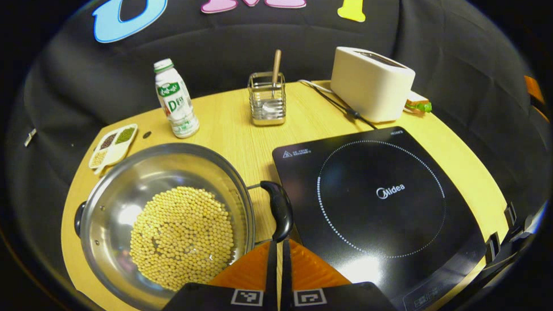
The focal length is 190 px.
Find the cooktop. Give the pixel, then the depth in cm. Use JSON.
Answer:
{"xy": [380, 207], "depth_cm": 17.8}

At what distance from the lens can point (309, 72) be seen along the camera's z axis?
0.64 meters

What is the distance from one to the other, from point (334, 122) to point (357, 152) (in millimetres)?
164

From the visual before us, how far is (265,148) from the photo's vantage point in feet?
1.11

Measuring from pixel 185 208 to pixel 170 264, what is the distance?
0.333ft

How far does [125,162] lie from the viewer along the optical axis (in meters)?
0.22

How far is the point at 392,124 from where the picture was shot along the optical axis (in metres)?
0.37

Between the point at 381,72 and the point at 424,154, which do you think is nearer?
the point at 424,154

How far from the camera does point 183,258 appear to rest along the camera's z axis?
7.11 inches

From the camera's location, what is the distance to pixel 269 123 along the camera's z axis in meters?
0.38

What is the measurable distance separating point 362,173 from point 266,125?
9.60 inches

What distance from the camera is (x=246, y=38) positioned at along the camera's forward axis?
0.49 m

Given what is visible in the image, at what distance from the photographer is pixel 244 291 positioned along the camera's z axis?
0.206 feet

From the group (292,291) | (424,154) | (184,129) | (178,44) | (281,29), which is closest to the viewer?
(292,291)

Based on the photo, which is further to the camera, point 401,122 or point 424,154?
point 401,122

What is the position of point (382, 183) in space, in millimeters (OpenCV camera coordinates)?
(135, 39, 201)

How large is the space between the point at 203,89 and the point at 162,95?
32.4 centimetres

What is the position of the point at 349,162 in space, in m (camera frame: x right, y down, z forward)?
(0.098, 0.010, 0.229)
